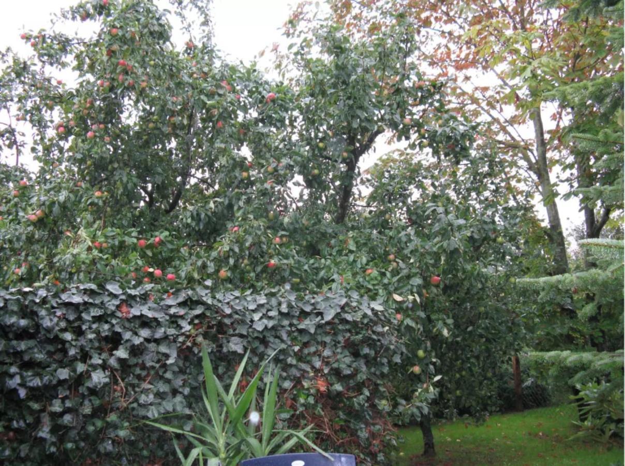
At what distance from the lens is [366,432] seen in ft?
12.2

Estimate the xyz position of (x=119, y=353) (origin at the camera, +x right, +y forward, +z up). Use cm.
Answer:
(-106, 304, -67)

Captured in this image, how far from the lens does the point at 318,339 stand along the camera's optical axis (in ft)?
12.2

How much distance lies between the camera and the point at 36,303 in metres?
2.93

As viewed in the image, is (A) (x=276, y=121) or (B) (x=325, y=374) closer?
(B) (x=325, y=374)

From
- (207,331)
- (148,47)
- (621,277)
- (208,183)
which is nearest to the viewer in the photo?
(621,277)

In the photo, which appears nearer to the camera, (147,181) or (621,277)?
(621,277)

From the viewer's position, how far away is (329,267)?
15.5 ft

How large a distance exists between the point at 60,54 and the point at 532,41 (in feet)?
20.2

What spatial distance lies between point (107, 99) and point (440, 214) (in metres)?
3.22

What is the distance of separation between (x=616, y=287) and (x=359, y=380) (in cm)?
169

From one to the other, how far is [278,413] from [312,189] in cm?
275

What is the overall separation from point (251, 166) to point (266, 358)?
2233 mm

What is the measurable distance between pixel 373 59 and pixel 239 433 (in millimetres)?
3908

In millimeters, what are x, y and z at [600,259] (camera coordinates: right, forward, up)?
(1613, 3082, -149)

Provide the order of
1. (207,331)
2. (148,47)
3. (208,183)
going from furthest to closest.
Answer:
(208,183)
(148,47)
(207,331)

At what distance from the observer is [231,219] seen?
17.0 feet

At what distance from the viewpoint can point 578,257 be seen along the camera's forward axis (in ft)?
37.1

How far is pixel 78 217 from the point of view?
5145 mm

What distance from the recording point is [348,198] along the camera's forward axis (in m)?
6.05

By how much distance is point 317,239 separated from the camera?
216 inches

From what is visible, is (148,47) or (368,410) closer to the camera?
(368,410)

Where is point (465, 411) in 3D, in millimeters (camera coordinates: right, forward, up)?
(2722, 9781, -3163)
